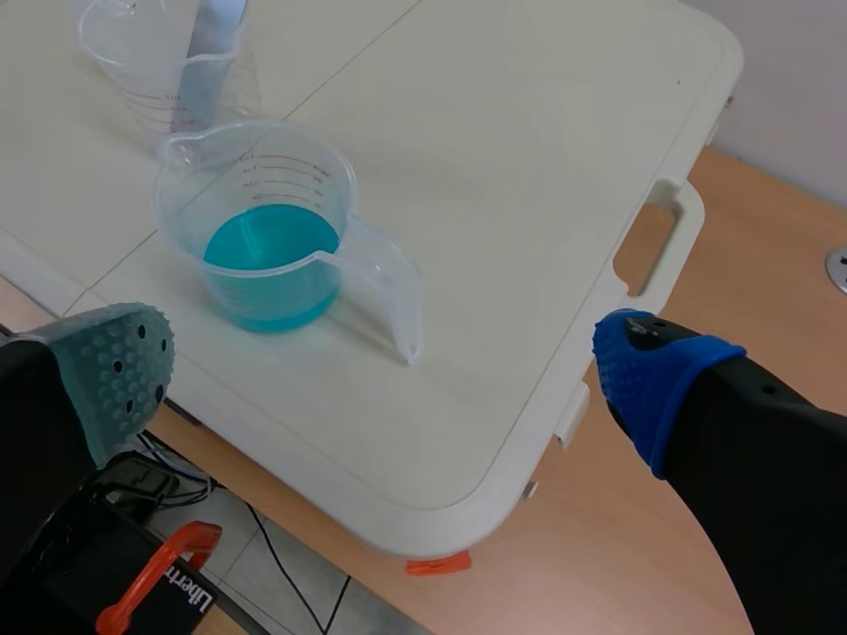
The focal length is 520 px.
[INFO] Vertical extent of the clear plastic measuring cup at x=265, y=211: 3.4 inches
